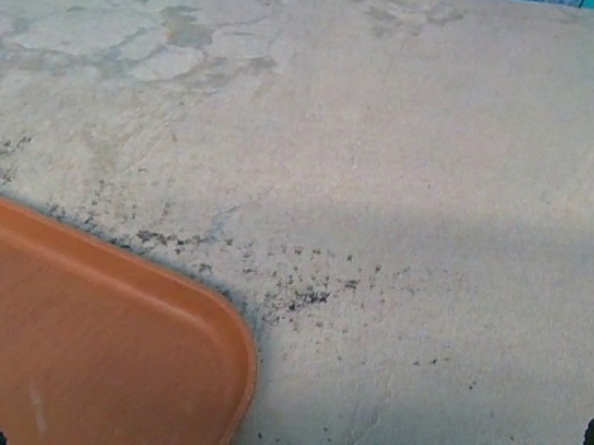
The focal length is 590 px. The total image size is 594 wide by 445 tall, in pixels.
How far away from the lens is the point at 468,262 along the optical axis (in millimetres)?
242

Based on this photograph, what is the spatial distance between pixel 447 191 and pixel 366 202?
0.04 metres

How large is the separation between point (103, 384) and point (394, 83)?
0.743ft

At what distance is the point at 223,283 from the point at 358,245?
0.06 metres

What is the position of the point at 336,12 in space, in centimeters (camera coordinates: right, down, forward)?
(2.4, -13.2, 37.8)

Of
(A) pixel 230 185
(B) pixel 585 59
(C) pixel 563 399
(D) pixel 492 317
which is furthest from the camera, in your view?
(B) pixel 585 59

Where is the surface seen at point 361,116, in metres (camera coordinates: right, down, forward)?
(0.033, -0.054, 0.304)

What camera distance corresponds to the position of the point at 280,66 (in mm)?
325

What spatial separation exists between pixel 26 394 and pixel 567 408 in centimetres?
17.7

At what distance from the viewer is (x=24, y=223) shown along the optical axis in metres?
0.21

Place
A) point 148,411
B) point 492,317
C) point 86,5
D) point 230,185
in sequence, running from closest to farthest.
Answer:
point 148,411, point 492,317, point 230,185, point 86,5

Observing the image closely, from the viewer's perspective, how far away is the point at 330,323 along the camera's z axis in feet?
0.69

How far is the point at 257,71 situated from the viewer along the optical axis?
1.051 ft

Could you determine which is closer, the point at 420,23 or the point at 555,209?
the point at 555,209

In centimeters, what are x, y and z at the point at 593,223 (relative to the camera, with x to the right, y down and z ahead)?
(13.5, 0.1, 26.9)

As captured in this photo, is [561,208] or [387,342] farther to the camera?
[561,208]

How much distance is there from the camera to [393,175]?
274mm

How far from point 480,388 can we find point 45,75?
0.25 m

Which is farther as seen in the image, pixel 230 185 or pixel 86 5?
pixel 86 5

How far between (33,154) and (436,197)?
178mm

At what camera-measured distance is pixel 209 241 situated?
9.13 inches

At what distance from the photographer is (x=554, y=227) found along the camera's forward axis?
0.26 m

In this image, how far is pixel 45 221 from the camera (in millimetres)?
214
